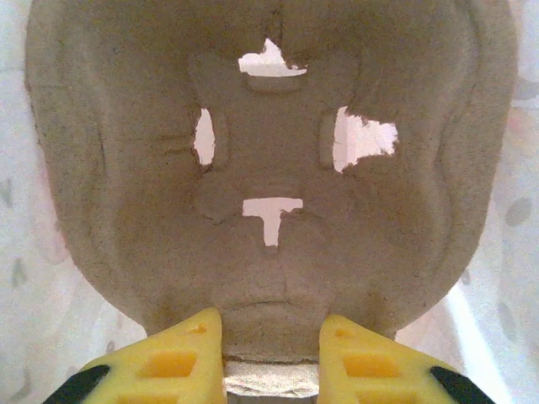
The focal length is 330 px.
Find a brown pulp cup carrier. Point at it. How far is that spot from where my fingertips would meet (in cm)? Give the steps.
Where the fingertips would meet: at (271, 332), depth ≈ 9.3 cm
Brown pulp cup carrier: at (270, 142), depth ≈ 11.7 cm
Forward = object depth − fingertip depth = 11.7 − 9.3 = 2.4 cm
Right of the fingertips ≈ 0.0 cm
Down from the fingertips ≈ -5.8 cm
Straight-line distance = √(forward² + right² + down²) = √(2.4² + 0.0² + (-5.8)²) = 6.3 cm
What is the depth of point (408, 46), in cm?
8.2
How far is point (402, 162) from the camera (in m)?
0.090
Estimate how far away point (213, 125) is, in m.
0.114
